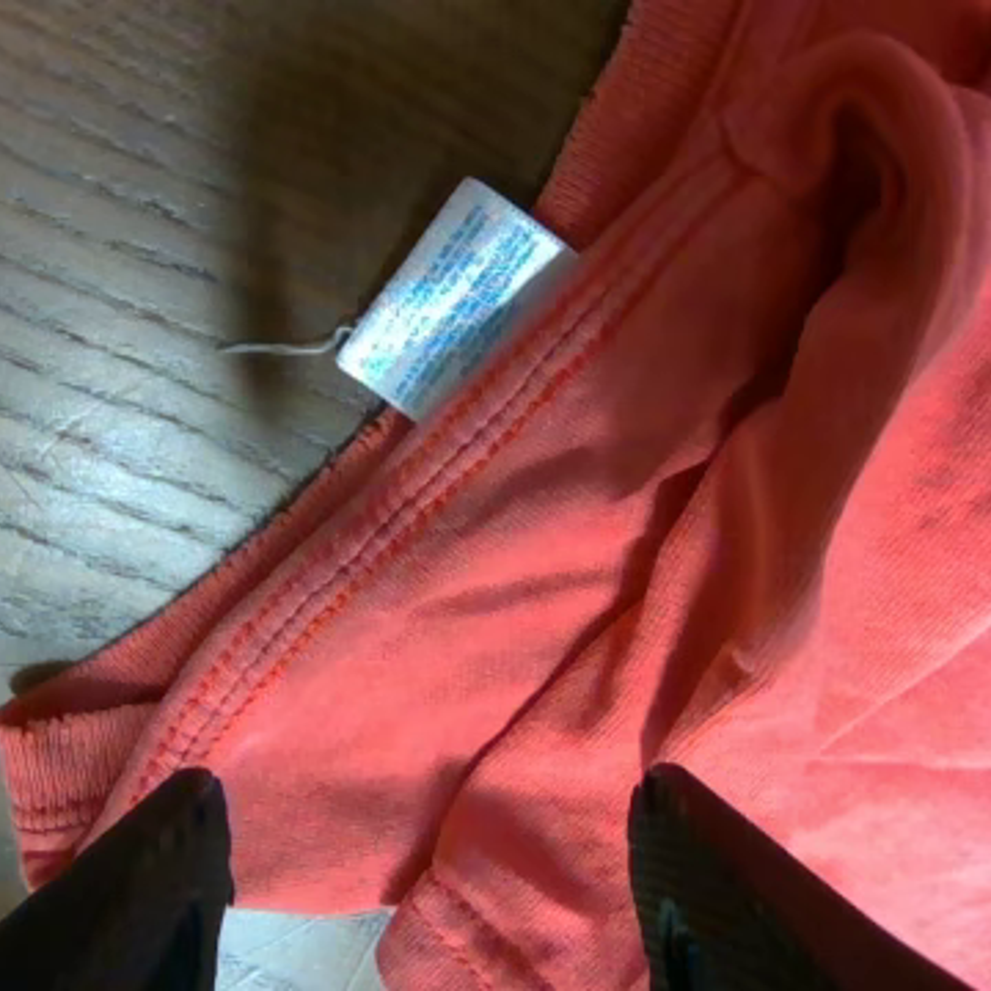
I'm curious, is the small white tag at pixel (x=474, y=273) wider than 0.04 metres? -> No.
In terms of the image's left and right, which way does the wrinkled cloth at pixel (x=829, y=535) go to reach the small white tag at pixel (x=474, y=273)? -> left
As the frame is displayed, does the wrinkled cloth at pixel (x=829, y=535) sit down or up from the small white tag at pixel (x=474, y=273)? -> down
